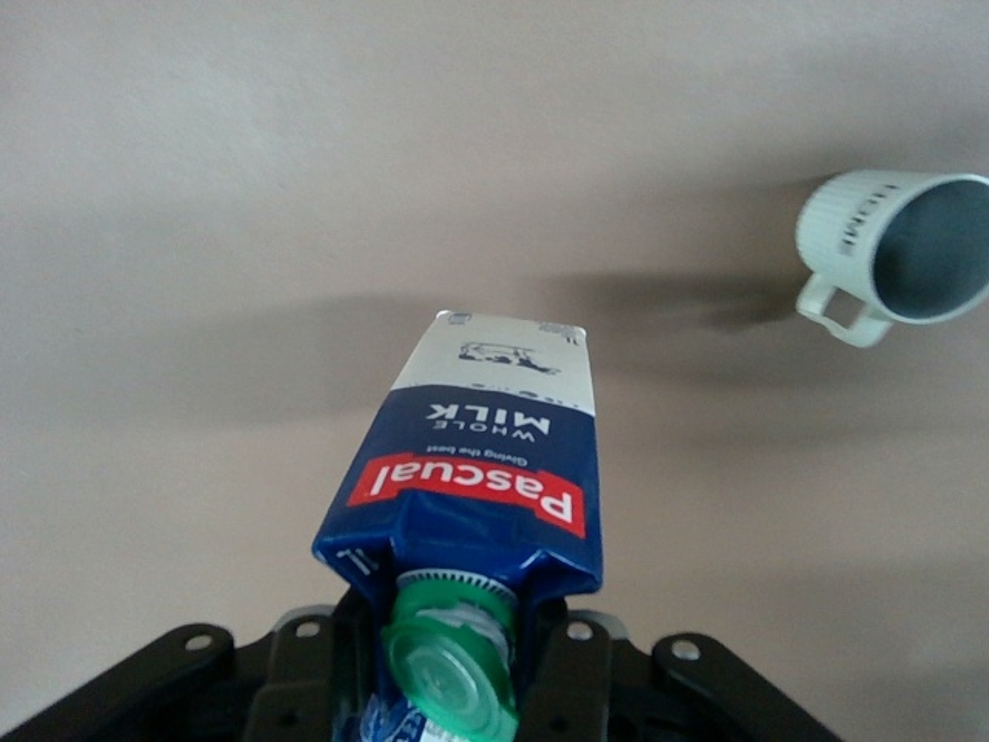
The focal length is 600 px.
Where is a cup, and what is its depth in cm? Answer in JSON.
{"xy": [898, 251], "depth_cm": 41.1}
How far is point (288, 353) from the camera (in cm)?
46.4
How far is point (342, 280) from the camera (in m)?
0.441
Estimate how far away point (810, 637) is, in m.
0.561
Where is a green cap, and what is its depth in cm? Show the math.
Location: (448, 668)
Endpoints: (389, 661), (506, 658)
Size in pixels = sqrt((506 - 389)^2 + (661 - 658)^2) = 117 px
Actual size ≈ 2.5 cm
Depth = focal length * actual size / size in pixels = 600 * 2.5 / 117 = 12.8 cm
